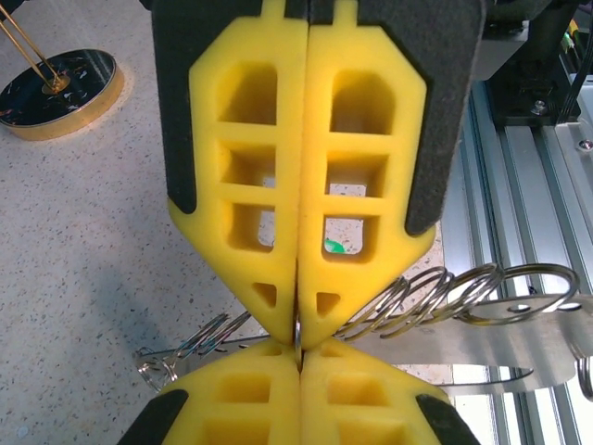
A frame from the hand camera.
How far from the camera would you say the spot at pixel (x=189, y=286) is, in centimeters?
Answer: 28.7 cm.
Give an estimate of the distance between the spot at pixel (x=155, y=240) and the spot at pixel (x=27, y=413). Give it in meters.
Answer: 0.150 m.
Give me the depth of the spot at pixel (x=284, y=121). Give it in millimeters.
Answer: 61 mm.
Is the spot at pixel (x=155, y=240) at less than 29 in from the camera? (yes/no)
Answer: Yes.
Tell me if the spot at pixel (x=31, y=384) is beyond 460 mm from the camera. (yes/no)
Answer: No.
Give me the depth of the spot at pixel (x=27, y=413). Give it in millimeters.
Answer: 250 mm.
